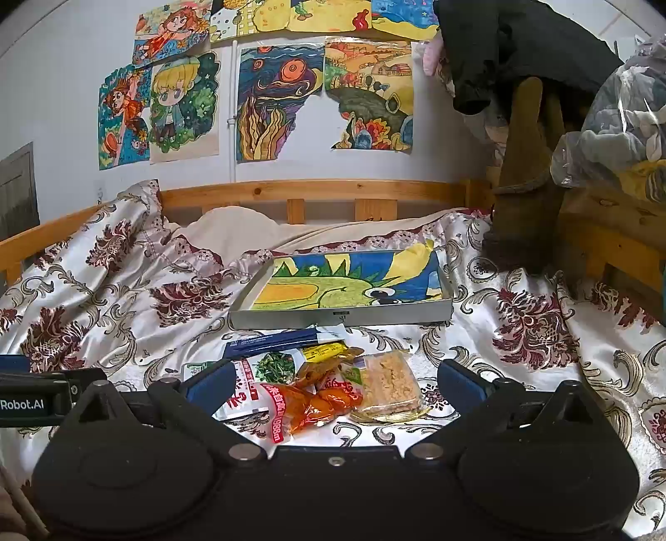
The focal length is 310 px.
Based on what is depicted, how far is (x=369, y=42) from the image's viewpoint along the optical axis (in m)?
0.692

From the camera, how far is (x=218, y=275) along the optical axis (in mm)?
610

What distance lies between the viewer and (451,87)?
0.618m

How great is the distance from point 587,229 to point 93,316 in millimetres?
880

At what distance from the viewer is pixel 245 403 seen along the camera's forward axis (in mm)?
316

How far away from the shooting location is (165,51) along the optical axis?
0.664m

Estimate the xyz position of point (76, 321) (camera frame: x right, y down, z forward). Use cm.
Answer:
(-44.1, 5.7, 38.8)

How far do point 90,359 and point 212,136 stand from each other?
2.343 feet

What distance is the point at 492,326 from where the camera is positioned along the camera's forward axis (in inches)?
16.77

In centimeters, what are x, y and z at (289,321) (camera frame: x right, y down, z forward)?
(-7.0, 5.0, 46.2)

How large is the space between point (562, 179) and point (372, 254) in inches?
16.43

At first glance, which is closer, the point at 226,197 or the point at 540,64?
the point at 540,64

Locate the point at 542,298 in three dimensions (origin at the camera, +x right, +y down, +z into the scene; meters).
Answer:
(0.306, 0.016, 0.394)

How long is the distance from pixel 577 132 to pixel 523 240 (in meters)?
0.214

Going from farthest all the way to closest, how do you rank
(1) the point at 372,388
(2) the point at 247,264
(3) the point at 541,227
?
1. (2) the point at 247,264
2. (3) the point at 541,227
3. (1) the point at 372,388

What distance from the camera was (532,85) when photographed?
0.364 metres

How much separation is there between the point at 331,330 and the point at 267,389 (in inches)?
5.97

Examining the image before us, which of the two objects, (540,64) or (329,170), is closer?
(540,64)

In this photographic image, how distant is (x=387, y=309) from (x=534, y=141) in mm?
372

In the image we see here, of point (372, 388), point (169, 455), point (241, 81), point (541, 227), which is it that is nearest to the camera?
point (169, 455)

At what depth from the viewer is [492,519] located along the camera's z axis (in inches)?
1.36

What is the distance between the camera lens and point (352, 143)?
2.678 feet

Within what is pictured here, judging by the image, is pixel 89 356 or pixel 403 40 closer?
pixel 89 356
